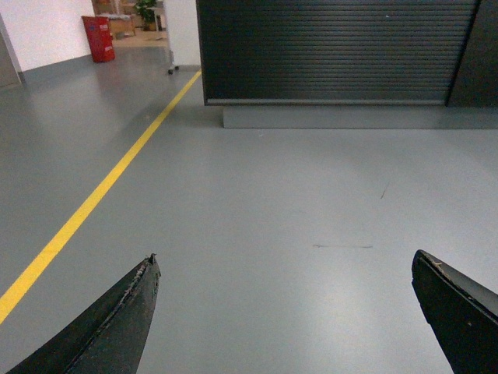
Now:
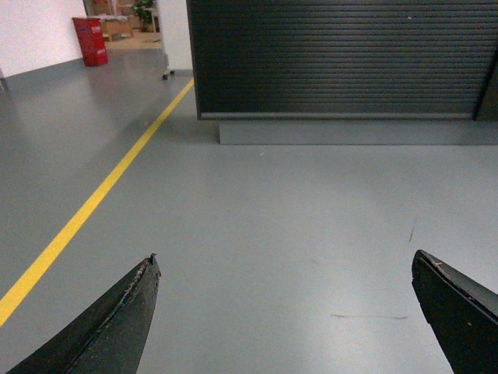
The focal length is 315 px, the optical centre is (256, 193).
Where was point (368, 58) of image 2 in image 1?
[355, 50]
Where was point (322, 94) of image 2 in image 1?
[315, 83]
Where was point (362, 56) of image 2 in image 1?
[350, 49]
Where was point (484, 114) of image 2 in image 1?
[454, 101]
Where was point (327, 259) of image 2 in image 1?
[317, 213]
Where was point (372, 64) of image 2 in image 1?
[358, 56]
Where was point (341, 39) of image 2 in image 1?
[331, 34]
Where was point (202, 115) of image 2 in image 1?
[208, 101]
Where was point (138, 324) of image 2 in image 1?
on the gripper
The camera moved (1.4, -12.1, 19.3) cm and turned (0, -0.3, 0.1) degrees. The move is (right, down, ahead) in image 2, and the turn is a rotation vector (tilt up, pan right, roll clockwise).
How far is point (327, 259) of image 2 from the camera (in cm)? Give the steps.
In image 1: (317, 213)
Lens distortion: small
Without the rotation = (317, 213) rotated by (0, 0.3, -0.1) degrees = (319, 213)
Shift in y = 213 - 259 = -46 px
Pixels from centre = 213 - 193 = 20 px
Depth = (focal length * move down - pixels from centre * move ahead) / shift = (315 * (-12.1) - 20 * 19.3) / (-46) = (-3811.5 - 386) / (-46) = -4197.5 / (-46) = 91.2 cm
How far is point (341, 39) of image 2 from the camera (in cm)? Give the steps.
In image 1: (331, 34)
Lens distortion: small
Without the rotation = (331, 34) rotated by (0, 0.3, -0.1) degrees = (332, 34)
Shift in x = 332 - 341 = -9 px, too small to triangulate
Depth by eye ≈ 129.6 cm
